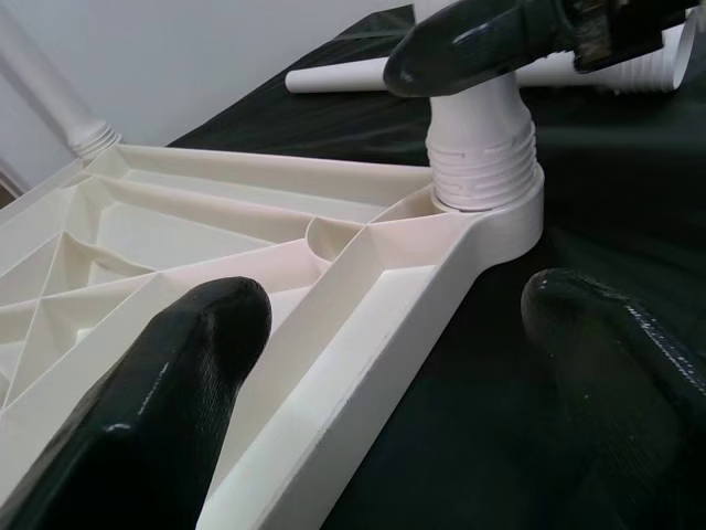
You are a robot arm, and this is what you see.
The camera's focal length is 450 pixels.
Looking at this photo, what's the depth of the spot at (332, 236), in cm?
Approx. 20.0 centimeters.

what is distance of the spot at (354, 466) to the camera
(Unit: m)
Approx. 0.143 meters.

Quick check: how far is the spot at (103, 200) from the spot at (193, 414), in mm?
Approx. 355 millimeters.

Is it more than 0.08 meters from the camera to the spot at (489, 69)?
Yes.

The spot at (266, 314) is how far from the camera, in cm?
Approx. 9.7 centimeters.

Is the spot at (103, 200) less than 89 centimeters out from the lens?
Yes.

